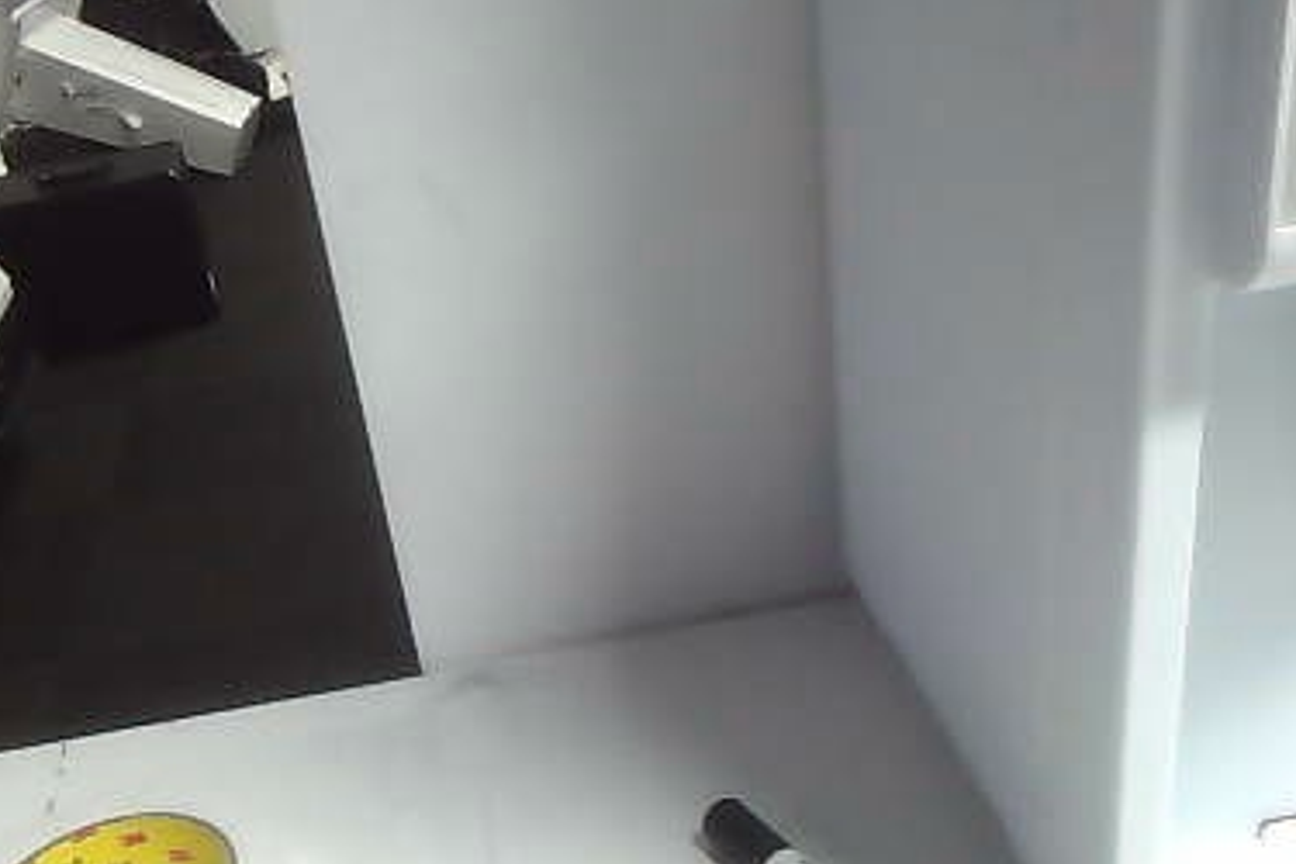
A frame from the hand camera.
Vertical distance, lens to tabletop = 35 cm.
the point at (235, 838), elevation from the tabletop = 2 cm.
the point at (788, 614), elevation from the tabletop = 0 cm.
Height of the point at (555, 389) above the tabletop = 10 cm.
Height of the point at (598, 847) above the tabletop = 0 cm.
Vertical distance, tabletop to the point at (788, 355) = 10 cm.
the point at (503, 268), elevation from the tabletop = 15 cm.
